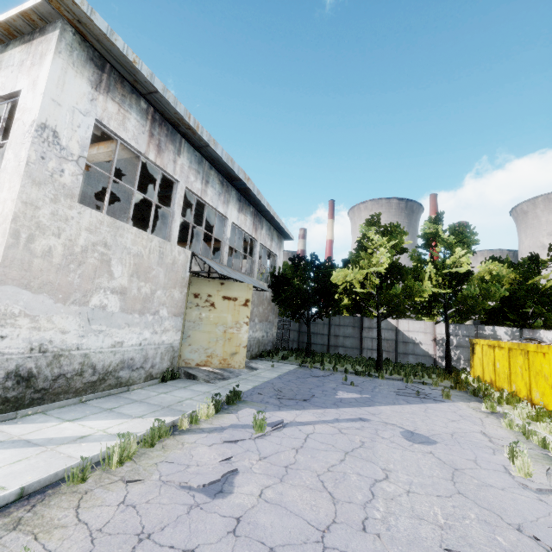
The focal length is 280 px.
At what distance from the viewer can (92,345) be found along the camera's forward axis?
8117 millimetres

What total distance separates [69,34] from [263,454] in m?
11.4

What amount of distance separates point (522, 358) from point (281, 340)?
16.6 meters

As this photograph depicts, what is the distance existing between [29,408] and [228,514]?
19.1ft

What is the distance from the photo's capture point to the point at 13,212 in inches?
247

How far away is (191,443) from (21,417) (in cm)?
407

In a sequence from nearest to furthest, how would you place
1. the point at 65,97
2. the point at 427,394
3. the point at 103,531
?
the point at 103,531 < the point at 65,97 < the point at 427,394

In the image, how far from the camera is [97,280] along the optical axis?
822 cm

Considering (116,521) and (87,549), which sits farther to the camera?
(116,521)

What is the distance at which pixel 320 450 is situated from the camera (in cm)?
592

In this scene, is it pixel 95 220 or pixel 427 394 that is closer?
pixel 95 220

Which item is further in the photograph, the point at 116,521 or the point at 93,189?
the point at 93,189

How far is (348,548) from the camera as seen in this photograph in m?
3.37

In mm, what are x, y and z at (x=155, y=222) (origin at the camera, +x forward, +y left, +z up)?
(23500, 10245, 4516)

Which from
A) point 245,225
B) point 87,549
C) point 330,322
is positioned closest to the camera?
point 87,549

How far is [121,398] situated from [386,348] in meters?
21.4

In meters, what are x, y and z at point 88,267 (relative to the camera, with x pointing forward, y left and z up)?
(7.95, 5.40, 0.24)

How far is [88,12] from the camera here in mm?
7043

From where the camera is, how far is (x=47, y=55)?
706cm

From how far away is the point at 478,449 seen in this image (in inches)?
264

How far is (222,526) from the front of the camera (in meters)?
3.54

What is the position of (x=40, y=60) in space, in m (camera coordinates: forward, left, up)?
(7.13, 6.09, 5.56)

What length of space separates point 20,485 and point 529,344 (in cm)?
1611
